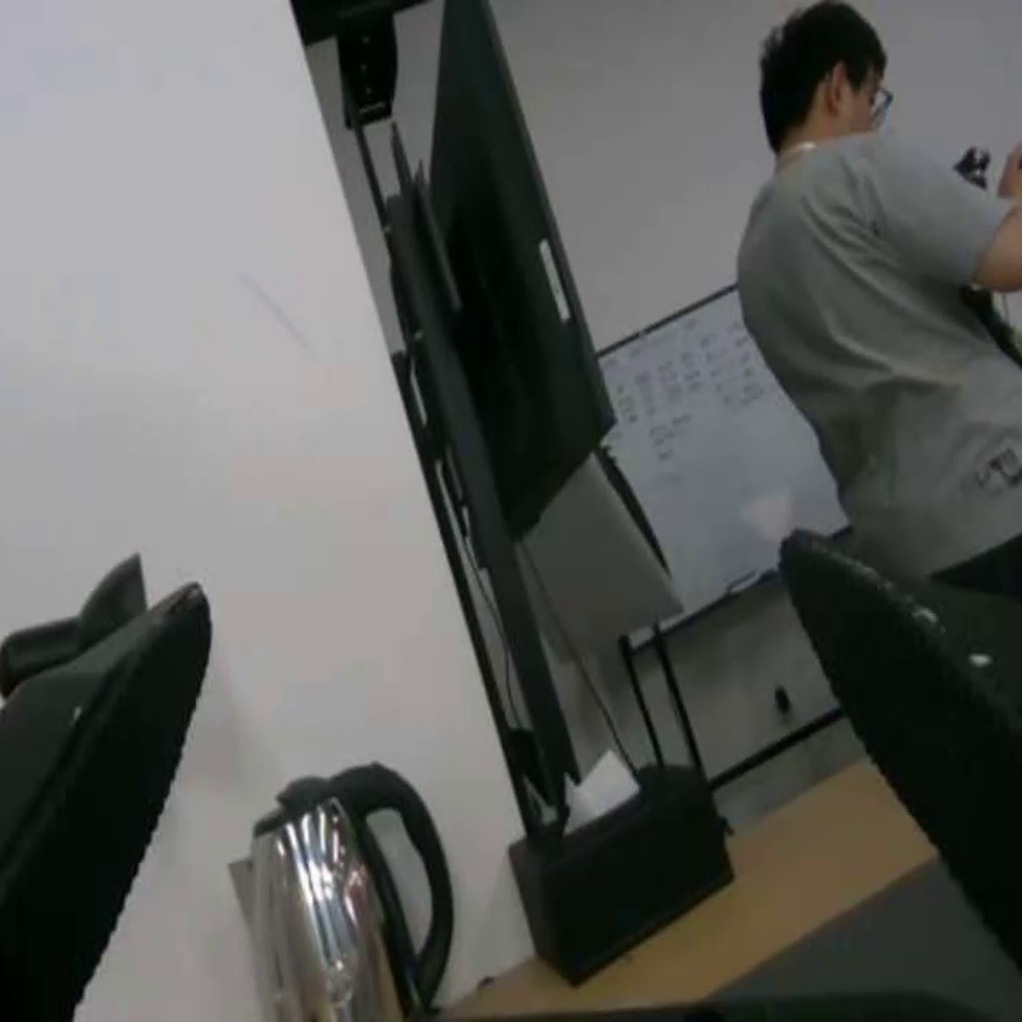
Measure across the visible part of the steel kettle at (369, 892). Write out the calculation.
Physical size ≈ 20.5 cm
Endpoints: (254, 892), (450, 892)
Size in the image = 450 - 254 = 196 px
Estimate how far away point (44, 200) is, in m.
0.884
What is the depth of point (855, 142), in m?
1.227
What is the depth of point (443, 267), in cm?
100.5
